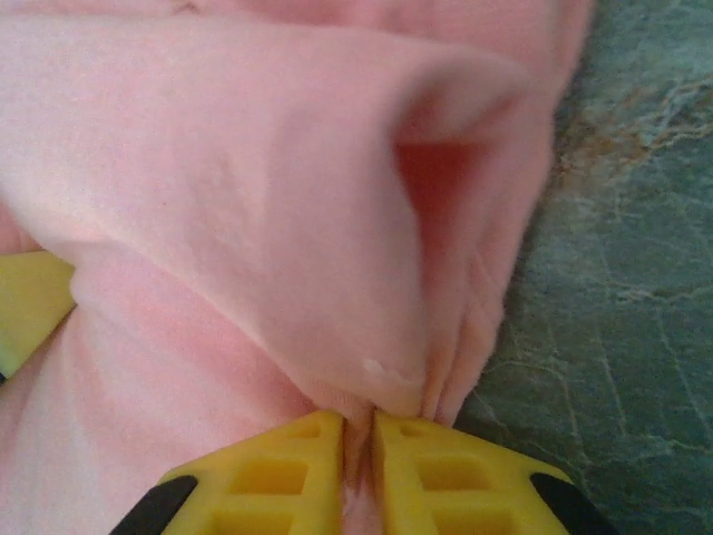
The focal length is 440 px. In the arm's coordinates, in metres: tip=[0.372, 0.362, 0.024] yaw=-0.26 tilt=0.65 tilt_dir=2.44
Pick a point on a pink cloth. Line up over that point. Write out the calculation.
Pink cloth: pixel (285, 190)
Spot straight below the gripper: (362, 427)
Gap right in the picture ≈ -0.015 m
Gap up in the picture ≈ 0.051 m
Picture right, in the arm's axes = (cos(yaw), sin(yaw)) = (cos(-0.26), sin(-0.26)) = (0.966, -0.257)
Picture up, in the arm's axes = (-sin(yaw), cos(yaw)) = (0.257, 0.966)
Move = gap right × picture right + gap up × picture up = -0.015 × (0.966, -0.257) + 0.051 × (0.257, 0.966) = (-0.001, 0.053) m
New position = tip + move = (0.372, 0.362) + (-0.001, 0.053) = (0.371, 0.415) m
Distance to move = √((-0.001)² + 0.053²) = 0.053 m
Lined up before the move (within 0.02 m)? 0.053 ≥ 0.02, so no
